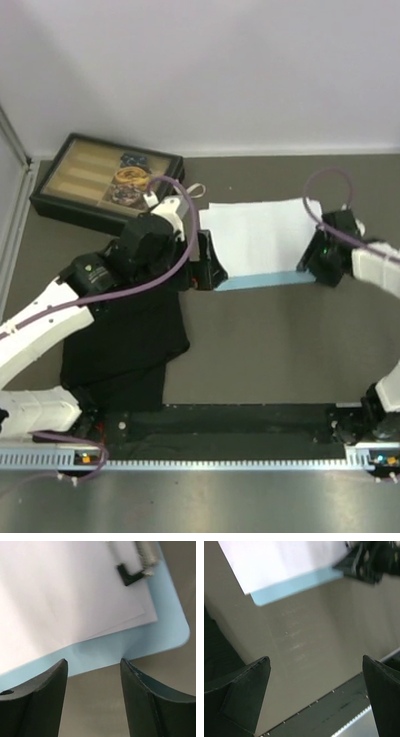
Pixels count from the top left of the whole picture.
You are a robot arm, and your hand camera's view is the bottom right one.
| the folder at (296,585) side relative to gripper (left/right) | left |
| the folder at (296,585) offset from the jaw tips along pointing direction | 25.3 cm |
